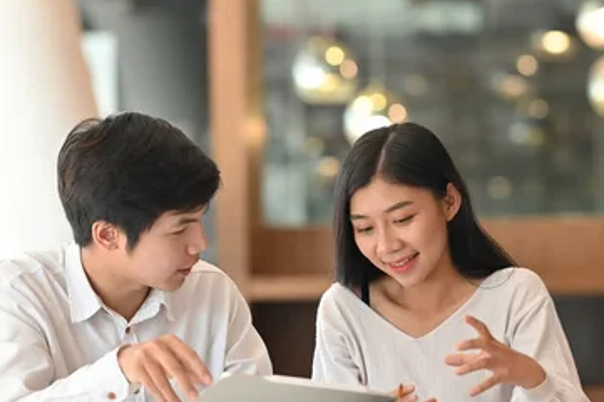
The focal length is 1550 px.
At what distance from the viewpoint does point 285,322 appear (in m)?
4.69

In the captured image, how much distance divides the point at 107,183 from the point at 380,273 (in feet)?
1.82

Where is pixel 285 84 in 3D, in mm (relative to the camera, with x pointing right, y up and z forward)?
(-67, 467, 6275)

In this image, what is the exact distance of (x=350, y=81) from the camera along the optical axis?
674 centimetres

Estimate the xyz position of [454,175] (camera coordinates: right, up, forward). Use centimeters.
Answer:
(24, 4, 245)

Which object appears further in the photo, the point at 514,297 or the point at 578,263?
the point at 578,263

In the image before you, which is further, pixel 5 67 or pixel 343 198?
pixel 5 67

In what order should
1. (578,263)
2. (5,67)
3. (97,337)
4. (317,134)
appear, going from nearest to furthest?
(97,337) < (5,67) < (578,263) < (317,134)

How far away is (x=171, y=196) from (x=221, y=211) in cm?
273

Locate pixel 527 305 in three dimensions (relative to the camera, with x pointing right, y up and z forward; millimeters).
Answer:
(344, -159, 2356)

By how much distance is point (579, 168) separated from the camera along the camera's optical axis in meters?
6.57

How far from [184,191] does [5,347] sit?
0.31m

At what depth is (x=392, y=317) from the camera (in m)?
2.41

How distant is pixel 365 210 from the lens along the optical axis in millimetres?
2351

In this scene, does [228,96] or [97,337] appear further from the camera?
[228,96]

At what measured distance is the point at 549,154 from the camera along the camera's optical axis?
21.9ft

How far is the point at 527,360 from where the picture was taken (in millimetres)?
2079

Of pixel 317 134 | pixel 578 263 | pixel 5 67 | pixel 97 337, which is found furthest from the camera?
pixel 317 134

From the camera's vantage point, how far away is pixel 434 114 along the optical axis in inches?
272

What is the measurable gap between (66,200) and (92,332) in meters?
0.19

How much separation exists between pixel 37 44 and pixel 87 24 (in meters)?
4.02

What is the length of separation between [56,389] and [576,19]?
5.18 metres

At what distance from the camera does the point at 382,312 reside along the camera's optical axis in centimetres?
242
